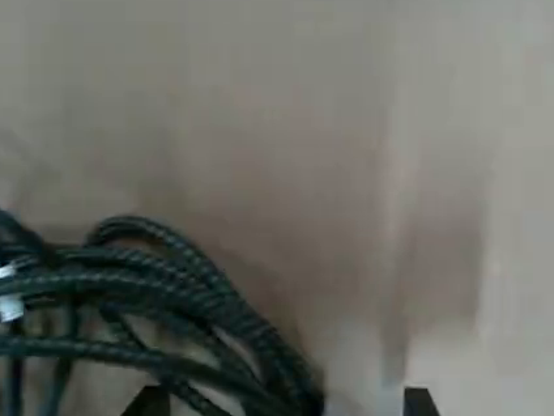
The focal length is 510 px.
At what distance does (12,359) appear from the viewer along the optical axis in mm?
167

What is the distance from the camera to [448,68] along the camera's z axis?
142 millimetres

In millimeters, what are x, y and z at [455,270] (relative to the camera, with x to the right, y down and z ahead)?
(54, 19, 149)

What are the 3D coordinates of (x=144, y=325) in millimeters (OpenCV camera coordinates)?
(-42, 37, 162)

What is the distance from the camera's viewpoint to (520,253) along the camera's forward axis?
146 millimetres

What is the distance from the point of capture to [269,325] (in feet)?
0.505

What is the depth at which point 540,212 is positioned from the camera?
0.472 ft

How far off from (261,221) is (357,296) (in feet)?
0.122

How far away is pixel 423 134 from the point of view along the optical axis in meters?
0.146

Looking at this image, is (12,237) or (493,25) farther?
(12,237)

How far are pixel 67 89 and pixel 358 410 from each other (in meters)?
0.133

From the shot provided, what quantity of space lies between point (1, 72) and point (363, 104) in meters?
0.108

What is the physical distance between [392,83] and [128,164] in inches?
3.23

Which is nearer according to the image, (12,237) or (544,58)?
(544,58)

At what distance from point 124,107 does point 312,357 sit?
95 mm

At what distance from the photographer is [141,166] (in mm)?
158

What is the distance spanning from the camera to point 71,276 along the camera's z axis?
0.481ft

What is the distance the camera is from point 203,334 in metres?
0.153

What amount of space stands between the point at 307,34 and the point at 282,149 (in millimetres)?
33

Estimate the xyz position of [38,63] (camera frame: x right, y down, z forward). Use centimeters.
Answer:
(-7.0, -4.3, 15.8)
